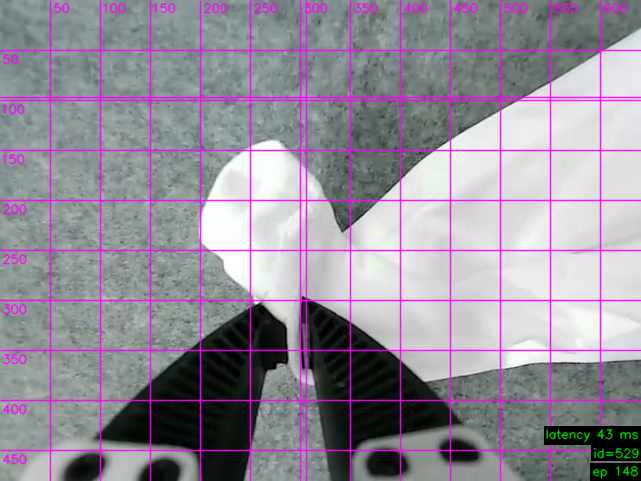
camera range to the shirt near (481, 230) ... 15.7 centimeters
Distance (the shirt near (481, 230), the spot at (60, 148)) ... 15.2 centimeters
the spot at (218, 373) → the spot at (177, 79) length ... 10.4 centimeters
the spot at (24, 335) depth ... 19.3 centimeters
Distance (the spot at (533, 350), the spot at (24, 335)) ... 20.4 centimeters
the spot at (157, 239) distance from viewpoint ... 17.6 centimeters
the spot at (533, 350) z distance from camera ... 16.9 centimeters
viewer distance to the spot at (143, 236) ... 17.6 centimeters
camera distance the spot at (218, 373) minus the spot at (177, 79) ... -5.8 centimeters
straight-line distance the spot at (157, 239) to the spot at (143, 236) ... 0.5 centimeters
